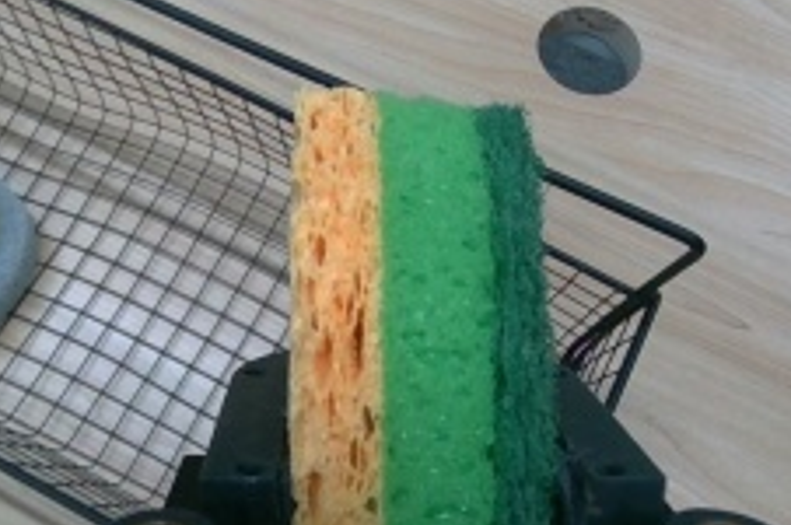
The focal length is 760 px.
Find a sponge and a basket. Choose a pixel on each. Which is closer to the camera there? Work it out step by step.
Sponge: pixel (421, 344), depth ≈ 7.3 cm
Basket: pixel (138, 148), depth ≈ 33.6 cm
Comparison: 7.3 < 33.6
Closer: sponge
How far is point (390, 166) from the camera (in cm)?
7.9
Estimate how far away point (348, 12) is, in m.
0.362
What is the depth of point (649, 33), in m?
0.362
